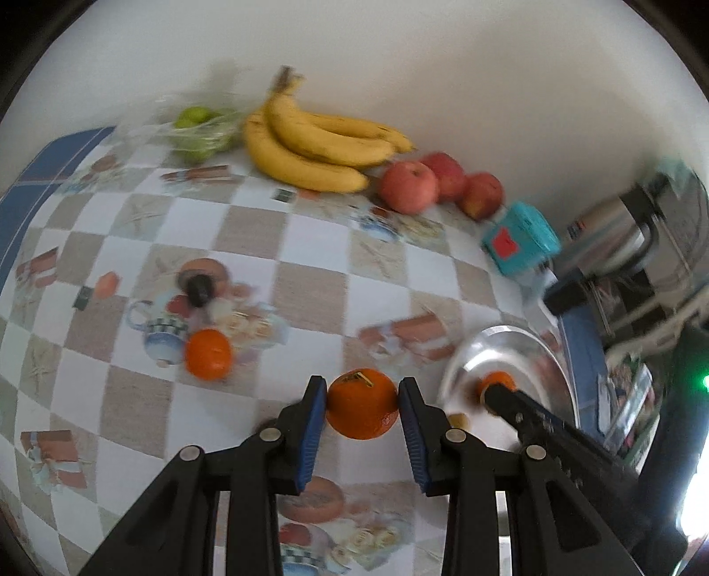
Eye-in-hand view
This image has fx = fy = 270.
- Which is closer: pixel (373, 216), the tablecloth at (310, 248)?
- the tablecloth at (310, 248)
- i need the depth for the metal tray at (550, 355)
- approximately 276 millimeters
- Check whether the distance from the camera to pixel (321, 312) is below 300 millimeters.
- yes
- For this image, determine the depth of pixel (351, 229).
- approximately 287 millimeters
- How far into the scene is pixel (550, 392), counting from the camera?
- approximately 278 millimeters
